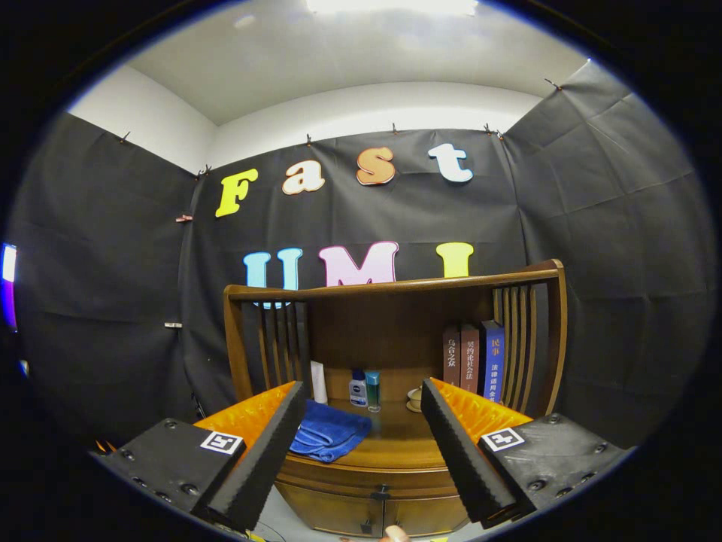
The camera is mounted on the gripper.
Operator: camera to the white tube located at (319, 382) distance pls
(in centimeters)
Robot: 60.2
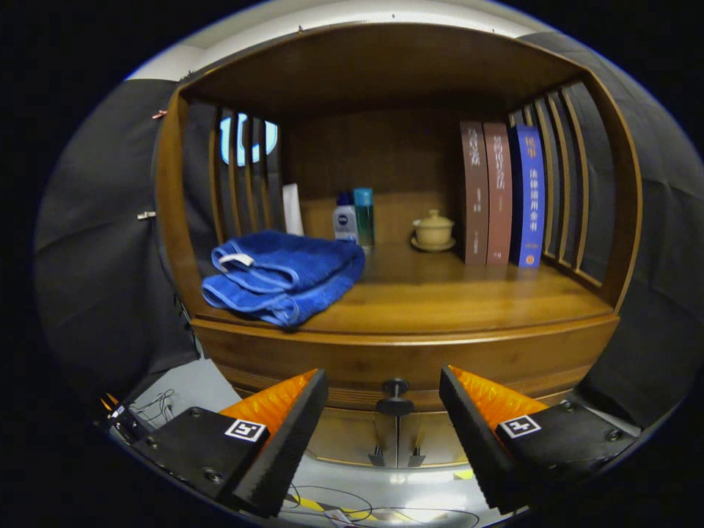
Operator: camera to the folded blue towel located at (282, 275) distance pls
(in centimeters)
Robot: 25.7
